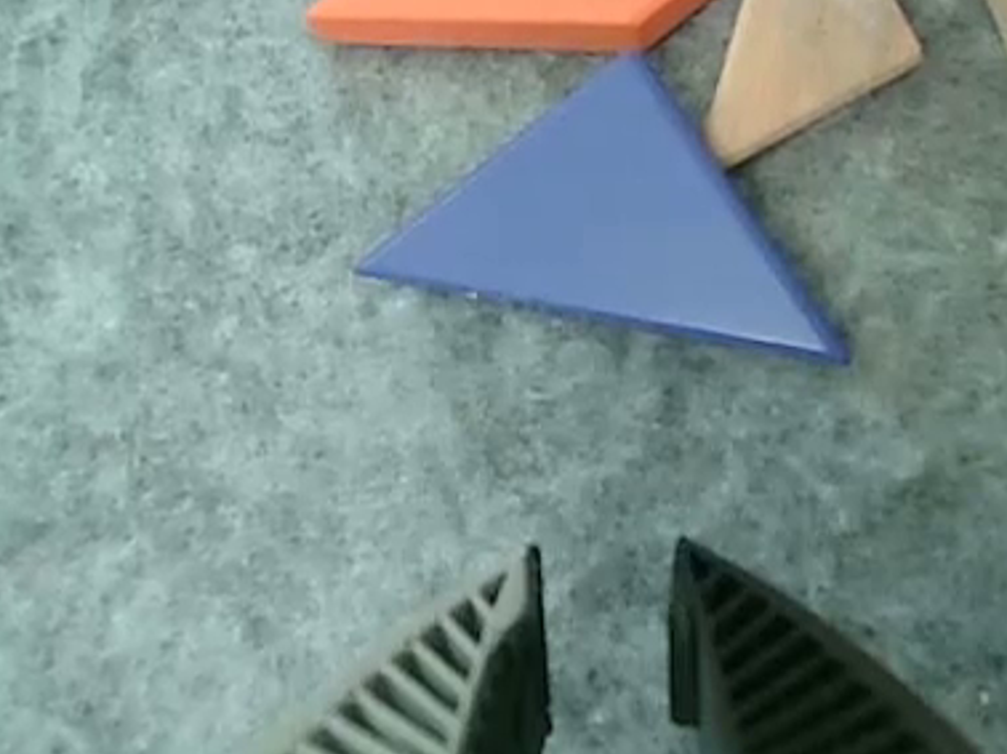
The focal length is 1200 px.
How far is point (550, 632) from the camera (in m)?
0.154
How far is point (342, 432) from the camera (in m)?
0.165
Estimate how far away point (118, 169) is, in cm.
18.1
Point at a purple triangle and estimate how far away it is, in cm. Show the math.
Location: (603, 227)
Edges: (601, 320), (646, 60)
Size in the image = √((646 − 601)² + (320 − 60)²) = 264 px
True size ≈ 3.4 cm
Depth = focal length × true size ÷ size in the image = 1200 × 3.4 ÷ 264 = 15.5 cm
